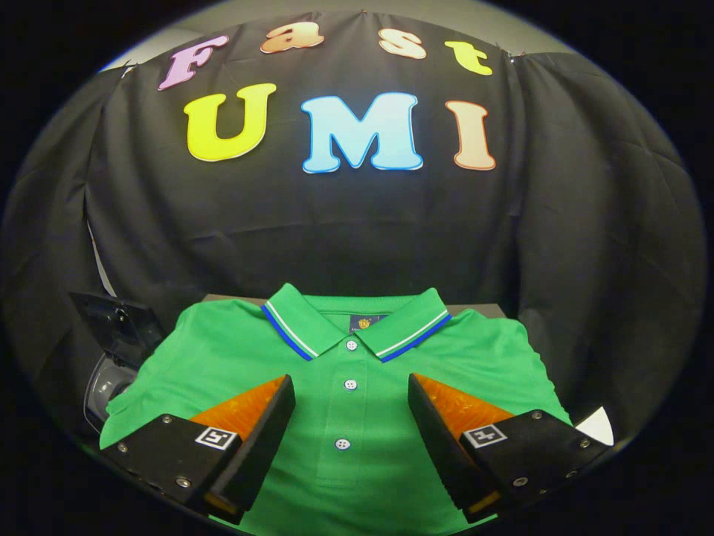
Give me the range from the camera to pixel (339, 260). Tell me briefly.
Pixel (339, 260) appears at a camera distance of 795 mm.
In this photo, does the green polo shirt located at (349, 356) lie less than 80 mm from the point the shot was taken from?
nope
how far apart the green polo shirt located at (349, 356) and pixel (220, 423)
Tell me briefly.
distance from the green polo shirt located at (349, 356) to pixel (220, 423) is roughly 128 mm
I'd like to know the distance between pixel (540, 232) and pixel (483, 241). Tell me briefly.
Pixel (483, 241) lies at a distance from pixel (540, 232) of about 217 mm.
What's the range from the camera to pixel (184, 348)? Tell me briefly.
The distance between the lens and pixel (184, 348) is 187 mm.
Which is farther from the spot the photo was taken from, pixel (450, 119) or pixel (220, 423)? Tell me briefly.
Between pixel (450, 119) and pixel (220, 423), the one lying at greater depth is pixel (450, 119).
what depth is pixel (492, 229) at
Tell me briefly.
Seen from the camera, pixel (492, 229) lies at a depth of 739 mm.
